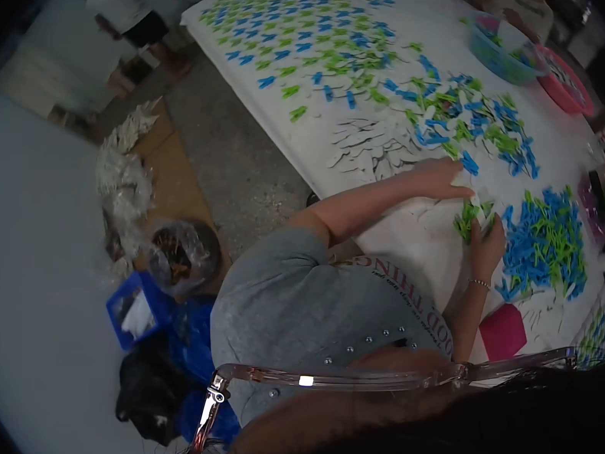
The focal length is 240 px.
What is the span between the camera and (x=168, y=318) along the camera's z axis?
1.118 m

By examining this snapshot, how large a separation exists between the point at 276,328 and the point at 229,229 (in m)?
1.243

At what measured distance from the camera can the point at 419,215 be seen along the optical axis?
449 mm

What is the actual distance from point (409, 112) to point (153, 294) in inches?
60.66

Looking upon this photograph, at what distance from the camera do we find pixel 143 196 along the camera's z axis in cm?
150.9

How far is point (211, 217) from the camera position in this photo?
139.7 cm

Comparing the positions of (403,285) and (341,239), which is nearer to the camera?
(403,285)

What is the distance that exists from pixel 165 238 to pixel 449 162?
1500 millimetres

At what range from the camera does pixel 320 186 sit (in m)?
0.525

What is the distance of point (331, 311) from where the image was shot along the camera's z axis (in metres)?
0.213

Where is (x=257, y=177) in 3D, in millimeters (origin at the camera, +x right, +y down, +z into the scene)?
(-268, -291, 1352)

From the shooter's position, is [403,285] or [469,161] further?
[469,161]

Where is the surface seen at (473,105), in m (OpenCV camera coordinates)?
(0.417, -0.308, 0.410)

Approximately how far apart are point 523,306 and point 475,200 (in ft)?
0.967

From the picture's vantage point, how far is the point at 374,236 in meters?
0.462

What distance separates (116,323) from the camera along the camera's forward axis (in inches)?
46.71

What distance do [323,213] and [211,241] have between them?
100.6cm

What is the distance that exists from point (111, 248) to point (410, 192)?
6.803 ft

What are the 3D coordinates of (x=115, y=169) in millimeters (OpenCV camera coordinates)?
(-1790, -558, 1679)

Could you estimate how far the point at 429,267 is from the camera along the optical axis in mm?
424
